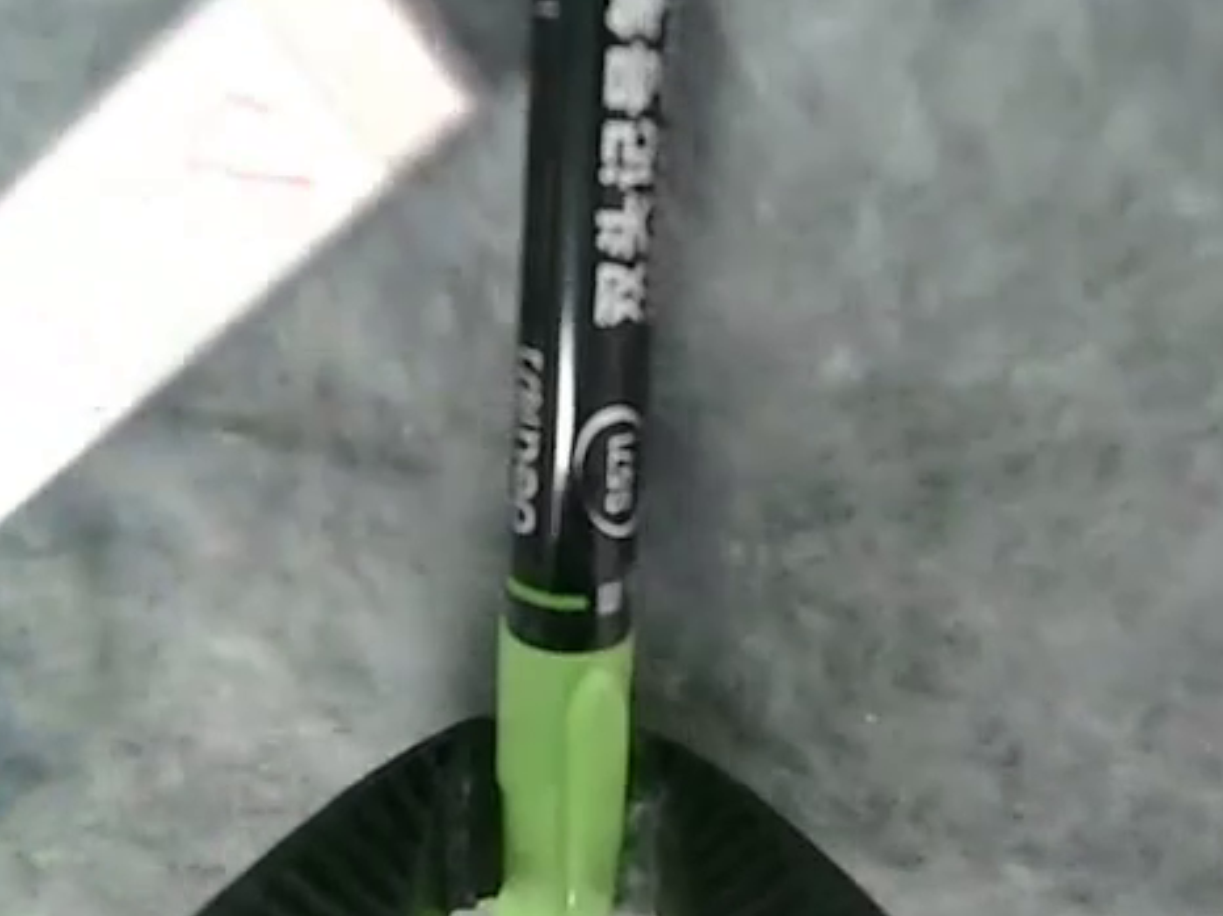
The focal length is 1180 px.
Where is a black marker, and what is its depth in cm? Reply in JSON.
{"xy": [576, 316], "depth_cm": 9.2}
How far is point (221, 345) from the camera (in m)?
0.101
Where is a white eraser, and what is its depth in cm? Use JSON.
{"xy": [116, 271], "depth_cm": 8.7}
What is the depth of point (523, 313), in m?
0.095
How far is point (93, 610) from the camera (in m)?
0.113
